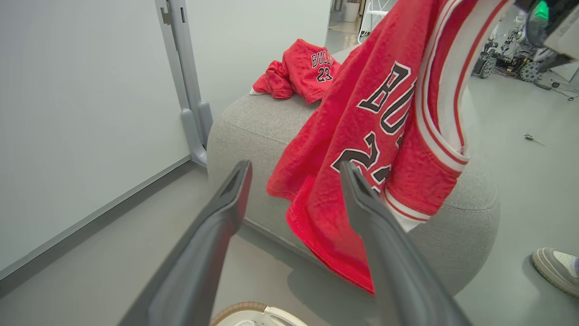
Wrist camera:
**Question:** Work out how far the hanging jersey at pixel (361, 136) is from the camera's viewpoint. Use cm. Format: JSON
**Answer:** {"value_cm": 23.0}

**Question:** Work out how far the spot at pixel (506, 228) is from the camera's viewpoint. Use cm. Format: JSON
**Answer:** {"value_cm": 66.1}

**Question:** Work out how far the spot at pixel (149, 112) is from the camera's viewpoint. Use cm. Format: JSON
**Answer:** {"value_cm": 57.6}

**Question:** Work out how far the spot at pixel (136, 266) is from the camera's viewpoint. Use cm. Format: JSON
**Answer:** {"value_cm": 50.6}

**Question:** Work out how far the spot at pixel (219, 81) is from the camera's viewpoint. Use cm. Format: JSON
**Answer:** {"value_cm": 74.9}

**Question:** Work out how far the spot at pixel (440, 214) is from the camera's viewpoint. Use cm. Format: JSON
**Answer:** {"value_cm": 30.2}

